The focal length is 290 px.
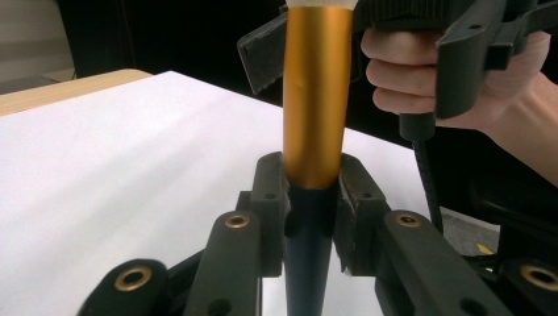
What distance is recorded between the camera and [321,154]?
0.08 metres

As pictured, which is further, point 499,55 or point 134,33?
point 134,33

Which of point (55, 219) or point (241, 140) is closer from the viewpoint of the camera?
point (55, 219)

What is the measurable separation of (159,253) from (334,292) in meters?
0.14

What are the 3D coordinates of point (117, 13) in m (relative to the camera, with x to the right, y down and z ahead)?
(-0.672, -0.599, 1.175)

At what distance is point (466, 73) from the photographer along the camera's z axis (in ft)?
0.25

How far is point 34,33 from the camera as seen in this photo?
51.81 inches

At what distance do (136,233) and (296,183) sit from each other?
198mm

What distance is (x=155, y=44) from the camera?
1.25m

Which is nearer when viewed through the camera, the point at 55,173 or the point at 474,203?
the point at 55,173

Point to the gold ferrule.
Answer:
(316,99)

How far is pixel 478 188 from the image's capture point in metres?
0.36

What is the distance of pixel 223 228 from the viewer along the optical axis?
6.5 centimetres

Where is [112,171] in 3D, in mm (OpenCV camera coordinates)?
(-170, 14, 289)

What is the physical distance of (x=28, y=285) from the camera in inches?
7.18

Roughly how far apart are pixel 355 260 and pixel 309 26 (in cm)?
6.0

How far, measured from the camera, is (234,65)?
114.7cm

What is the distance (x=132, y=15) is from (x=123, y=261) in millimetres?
1324
